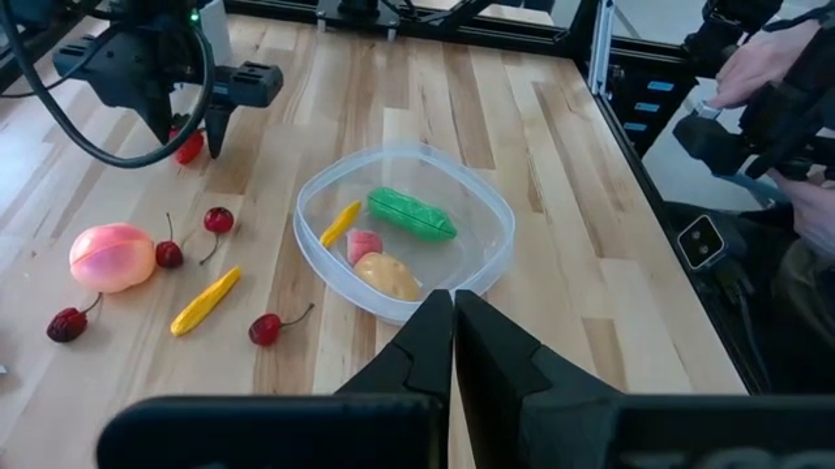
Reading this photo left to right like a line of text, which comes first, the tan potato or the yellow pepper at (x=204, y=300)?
the yellow pepper
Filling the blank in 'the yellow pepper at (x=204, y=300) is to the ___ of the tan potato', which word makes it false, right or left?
right
